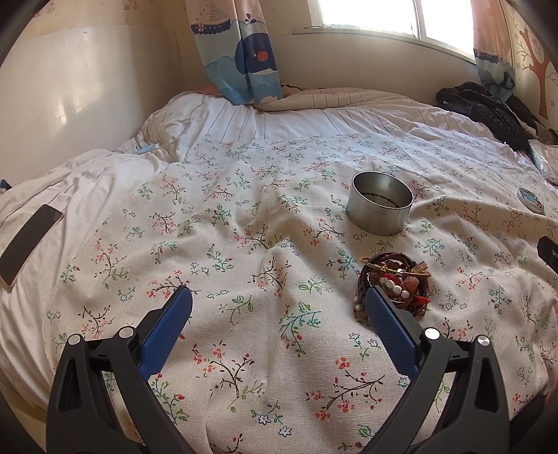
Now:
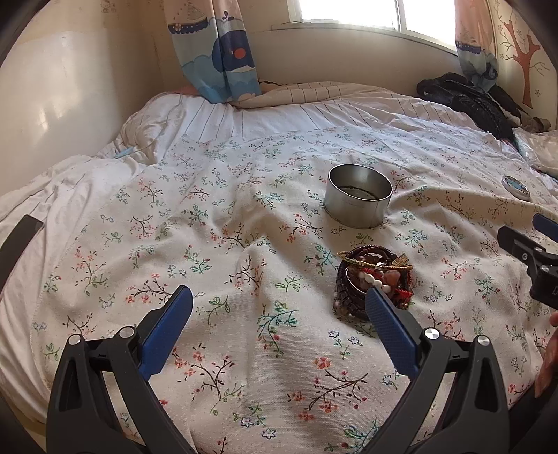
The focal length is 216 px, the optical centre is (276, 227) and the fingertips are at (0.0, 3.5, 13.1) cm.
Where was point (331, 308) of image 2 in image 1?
[352, 311]
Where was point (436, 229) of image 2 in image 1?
[453, 239]
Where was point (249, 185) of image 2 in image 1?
[274, 188]
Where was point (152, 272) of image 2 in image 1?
[174, 268]
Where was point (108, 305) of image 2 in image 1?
[127, 298]
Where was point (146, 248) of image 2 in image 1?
[169, 244]
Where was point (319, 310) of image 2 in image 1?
[340, 313]
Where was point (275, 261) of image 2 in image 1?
[299, 263]
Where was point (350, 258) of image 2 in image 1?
[373, 263]
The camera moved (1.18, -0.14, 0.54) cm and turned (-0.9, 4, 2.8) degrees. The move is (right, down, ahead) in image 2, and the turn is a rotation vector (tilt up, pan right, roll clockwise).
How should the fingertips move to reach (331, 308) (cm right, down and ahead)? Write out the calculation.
In image 1: (352, 311)
Lens distortion: too large to triangulate
Estimated depth ≈ 19.8 cm
Right of the camera ≈ 5.4 cm
Down from the camera ≈ 8.0 cm
Offset = (right, down, depth) - fingertips = (5.4, 8.0, 19.8) - (0.0, 3.5, 13.1) = (5.4, 4.5, 6.7) cm
Between the fingers? no
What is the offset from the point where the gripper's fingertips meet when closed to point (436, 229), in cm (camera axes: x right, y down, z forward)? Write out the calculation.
In image 1: (453, 239)
Lens distortion: too large to triangulate
Estimated depth ≈ 25.2 cm
Right of the camera ≈ 23.3 cm
Down from the camera ≈ 0.4 cm
Offset = (right, down, depth) - fingertips = (23.3, 0.4, 25.2) - (0.0, 3.5, 13.1) = (23.3, -3.1, 12.1) cm
Between the fingers? no
